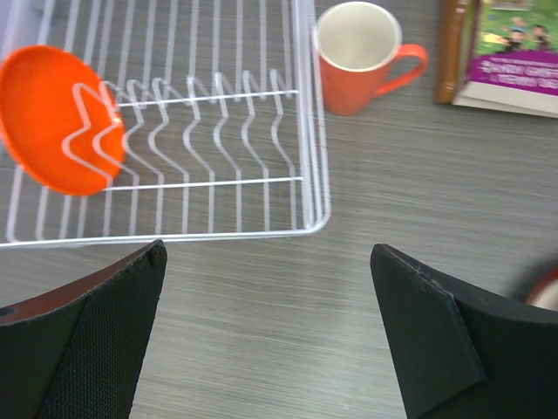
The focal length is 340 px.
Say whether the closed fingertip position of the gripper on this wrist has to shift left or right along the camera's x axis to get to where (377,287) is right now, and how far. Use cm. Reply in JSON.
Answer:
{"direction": "right", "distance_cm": 4.5}

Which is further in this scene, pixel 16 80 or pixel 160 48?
pixel 160 48

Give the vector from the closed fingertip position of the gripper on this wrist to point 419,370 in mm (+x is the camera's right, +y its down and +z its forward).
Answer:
(46, 31, -45)

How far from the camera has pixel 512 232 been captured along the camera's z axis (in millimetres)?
369

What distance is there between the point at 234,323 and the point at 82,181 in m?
0.219

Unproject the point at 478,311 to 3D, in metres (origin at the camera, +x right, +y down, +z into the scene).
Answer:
(0.044, 0.022, 0.076)

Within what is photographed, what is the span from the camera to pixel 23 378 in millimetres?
64

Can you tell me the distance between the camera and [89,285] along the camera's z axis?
0.311 feet

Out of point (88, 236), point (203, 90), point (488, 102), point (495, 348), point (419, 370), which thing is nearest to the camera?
point (495, 348)

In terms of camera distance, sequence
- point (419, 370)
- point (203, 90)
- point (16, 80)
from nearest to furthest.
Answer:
point (419, 370) → point (16, 80) → point (203, 90)

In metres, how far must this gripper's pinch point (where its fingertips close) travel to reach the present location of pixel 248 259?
0.235

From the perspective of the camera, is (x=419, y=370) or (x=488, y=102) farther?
(x=488, y=102)

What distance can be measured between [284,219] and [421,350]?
0.290m

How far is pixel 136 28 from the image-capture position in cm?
46.8

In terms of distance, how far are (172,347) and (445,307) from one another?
335mm

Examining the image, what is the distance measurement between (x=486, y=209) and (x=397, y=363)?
1.056 feet

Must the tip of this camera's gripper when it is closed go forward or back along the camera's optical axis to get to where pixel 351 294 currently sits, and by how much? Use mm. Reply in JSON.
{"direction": "forward", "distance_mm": 214}

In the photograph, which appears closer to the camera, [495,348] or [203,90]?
[495,348]

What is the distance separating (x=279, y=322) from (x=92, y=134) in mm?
290

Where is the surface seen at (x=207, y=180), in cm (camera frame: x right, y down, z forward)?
(-8.5, -3.7, 40.6)

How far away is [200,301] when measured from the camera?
1.215ft

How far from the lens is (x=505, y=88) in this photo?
0.337 m

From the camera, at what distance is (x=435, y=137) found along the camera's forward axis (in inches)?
15.85

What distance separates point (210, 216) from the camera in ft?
1.294

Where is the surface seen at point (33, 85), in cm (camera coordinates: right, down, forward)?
(-23.3, -11.9, 32.1)

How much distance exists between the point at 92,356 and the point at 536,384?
9.9 cm

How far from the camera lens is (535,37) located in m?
0.347
